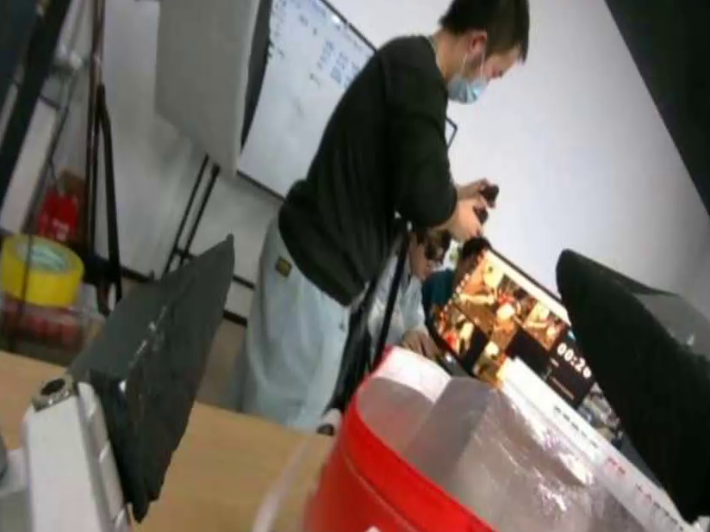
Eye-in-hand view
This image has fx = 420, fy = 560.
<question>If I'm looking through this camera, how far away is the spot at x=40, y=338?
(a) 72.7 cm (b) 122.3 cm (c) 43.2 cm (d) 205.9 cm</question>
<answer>(a) 72.7 cm</answer>
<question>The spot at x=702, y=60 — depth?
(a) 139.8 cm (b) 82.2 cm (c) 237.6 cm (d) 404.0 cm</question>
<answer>(d) 404.0 cm</answer>
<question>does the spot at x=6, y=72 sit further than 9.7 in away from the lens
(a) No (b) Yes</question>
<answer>(b) Yes</answer>
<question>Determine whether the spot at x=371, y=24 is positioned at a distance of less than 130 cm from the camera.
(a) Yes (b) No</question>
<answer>(b) No</answer>
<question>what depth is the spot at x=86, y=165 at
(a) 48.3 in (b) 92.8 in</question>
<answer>(b) 92.8 in</answer>
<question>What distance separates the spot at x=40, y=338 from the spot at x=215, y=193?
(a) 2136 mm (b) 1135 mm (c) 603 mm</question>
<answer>(a) 2136 mm</answer>
